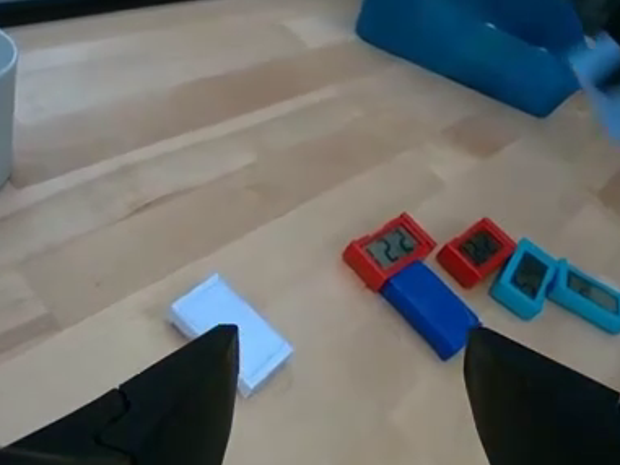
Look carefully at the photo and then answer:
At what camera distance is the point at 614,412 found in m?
0.07

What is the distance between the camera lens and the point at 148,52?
43.2 cm

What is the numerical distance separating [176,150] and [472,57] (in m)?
0.35

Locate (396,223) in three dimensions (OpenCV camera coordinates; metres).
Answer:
(0.062, -0.006, 0.383)

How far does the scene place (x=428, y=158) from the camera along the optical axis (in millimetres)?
476

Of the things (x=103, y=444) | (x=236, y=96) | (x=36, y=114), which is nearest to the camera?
(x=103, y=444)

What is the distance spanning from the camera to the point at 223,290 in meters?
0.29

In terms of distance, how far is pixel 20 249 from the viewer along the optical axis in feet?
0.94

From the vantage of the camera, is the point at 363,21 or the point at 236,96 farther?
the point at 363,21

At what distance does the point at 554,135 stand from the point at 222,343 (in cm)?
58.6

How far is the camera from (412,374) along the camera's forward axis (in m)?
0.32

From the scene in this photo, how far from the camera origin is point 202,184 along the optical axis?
1.188 feet

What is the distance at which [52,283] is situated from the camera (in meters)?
0.28

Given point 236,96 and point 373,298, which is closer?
point 373,298

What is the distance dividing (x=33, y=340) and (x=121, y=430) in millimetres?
229

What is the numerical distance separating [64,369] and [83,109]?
0.637ft

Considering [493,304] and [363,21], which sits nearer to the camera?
[493,304]

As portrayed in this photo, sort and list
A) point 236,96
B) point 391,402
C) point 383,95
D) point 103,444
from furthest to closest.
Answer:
point 383,95 → point 236,96 → point 391,402 → point 103,444

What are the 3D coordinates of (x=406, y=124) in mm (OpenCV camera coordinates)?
(89, -100, 498)

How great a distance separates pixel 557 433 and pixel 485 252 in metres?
0.34

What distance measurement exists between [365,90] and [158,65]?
194 millimetres

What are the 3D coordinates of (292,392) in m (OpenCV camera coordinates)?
(-0.010, 0.089, 0.288)

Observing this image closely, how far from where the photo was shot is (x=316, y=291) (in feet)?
1.11
